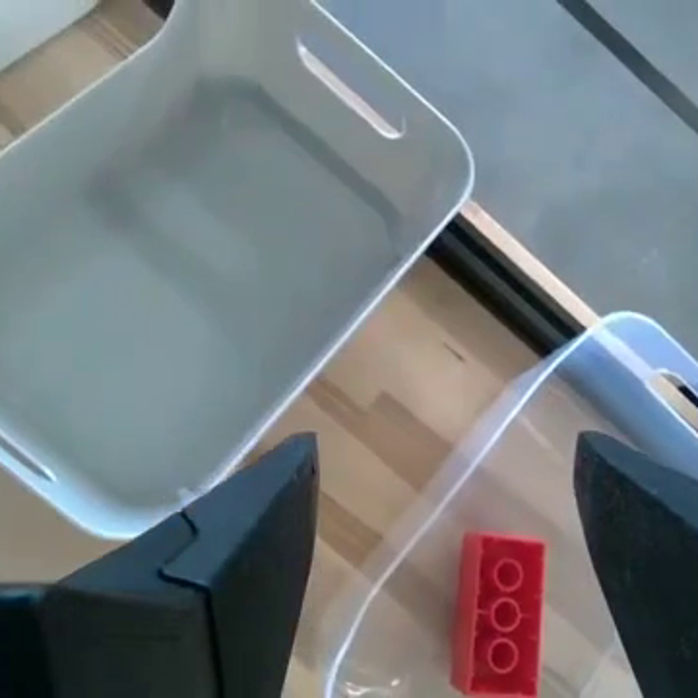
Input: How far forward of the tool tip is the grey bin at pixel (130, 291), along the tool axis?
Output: 17.1 cm ahead.
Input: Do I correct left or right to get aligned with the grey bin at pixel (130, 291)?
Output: Looks like left.
